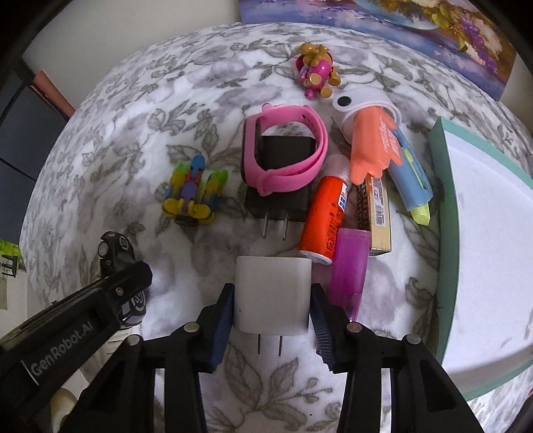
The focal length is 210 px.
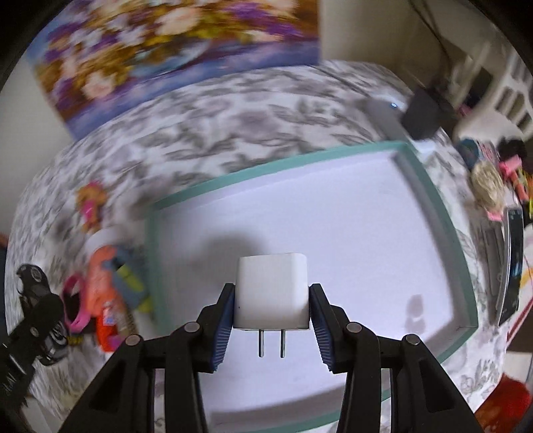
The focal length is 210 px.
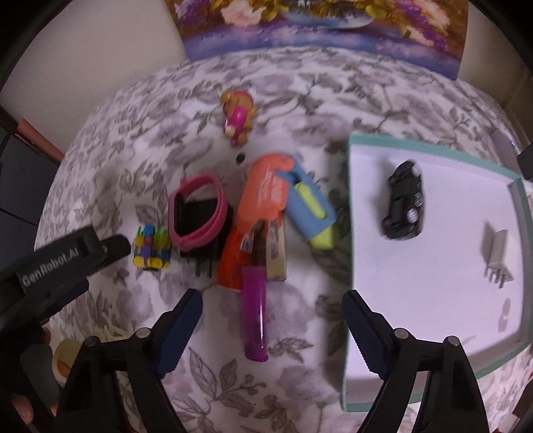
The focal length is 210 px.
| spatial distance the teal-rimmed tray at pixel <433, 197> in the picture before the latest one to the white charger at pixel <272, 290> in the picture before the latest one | 8 inches |
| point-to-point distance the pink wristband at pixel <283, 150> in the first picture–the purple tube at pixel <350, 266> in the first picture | 3 inches |
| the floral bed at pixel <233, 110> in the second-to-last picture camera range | 10 inches |
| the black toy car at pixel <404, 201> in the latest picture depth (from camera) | 5 inches |
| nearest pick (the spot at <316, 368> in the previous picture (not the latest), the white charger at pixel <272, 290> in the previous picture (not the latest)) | the white charger at pixel <272, 290> in the previous picture (not the latest) |
